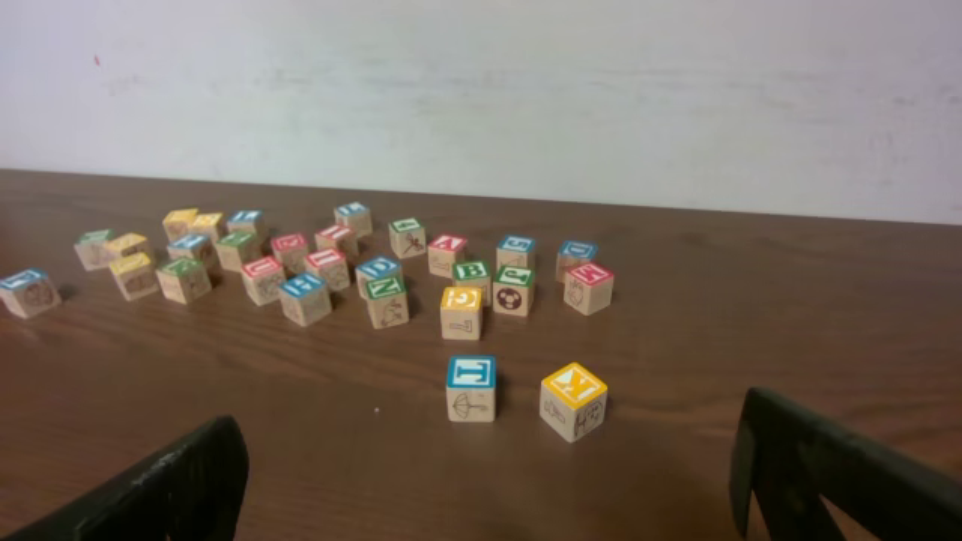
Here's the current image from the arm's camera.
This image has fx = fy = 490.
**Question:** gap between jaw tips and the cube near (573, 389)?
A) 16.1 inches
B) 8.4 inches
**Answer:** B

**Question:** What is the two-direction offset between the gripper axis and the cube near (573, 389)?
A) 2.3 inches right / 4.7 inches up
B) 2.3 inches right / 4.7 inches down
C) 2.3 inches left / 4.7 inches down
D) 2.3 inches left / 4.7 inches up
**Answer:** B

